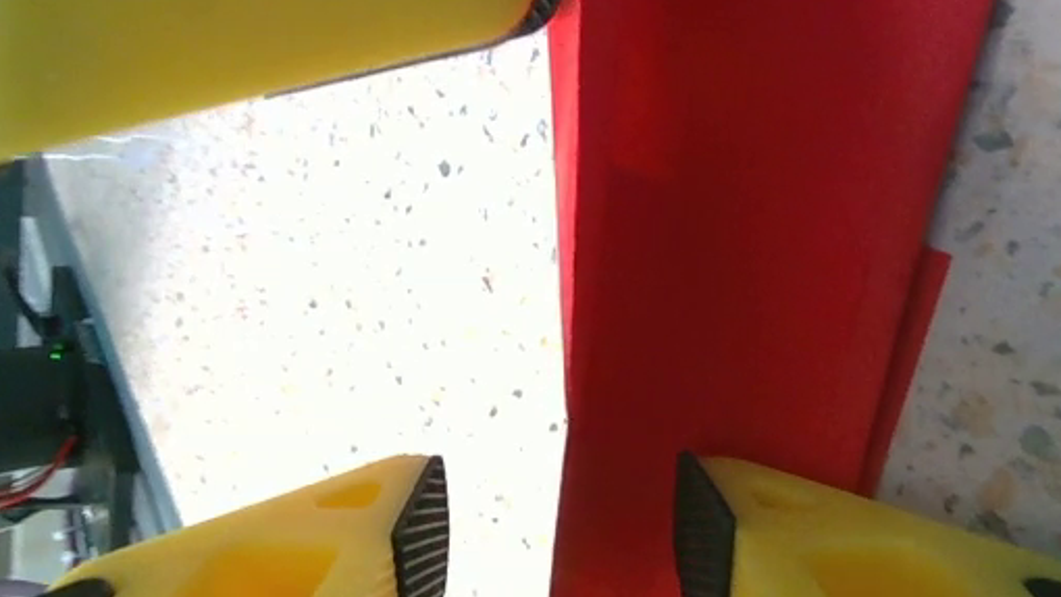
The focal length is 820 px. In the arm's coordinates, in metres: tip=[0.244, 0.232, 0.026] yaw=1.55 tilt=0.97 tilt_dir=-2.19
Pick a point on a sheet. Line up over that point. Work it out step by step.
Sheet: at (777, 102)
Where the gripper would land: (658, 467)
Error right in the image ≈ 0.018 m
Error up in the image ≈ 0.044 m
Image right, in the arm's axes = (cos(yaw), sin(yaw)) = (cos(1.55), sin(1.55)) = (0.021, 1.000)
Image up, in the arm's axes = (-sin(yaw), cos(yaw)) = (-1.000, 0.021)
Move = error right * image right + error up * image up = 0.018 * (0.021, 1.000) + 0.044 * (-1.000, 0.021) = (-0.044, 0.019) m
Target = tip + move = (0.244, 0.232) + (-0.044, 0.019) = (0.200, 0.251) m
Distance to move = sqrt((-0.044)^2 + 0.019^2) = 0.048 m
Already lined up (within 0.02 m)? 0.048 >= 0.02, so no
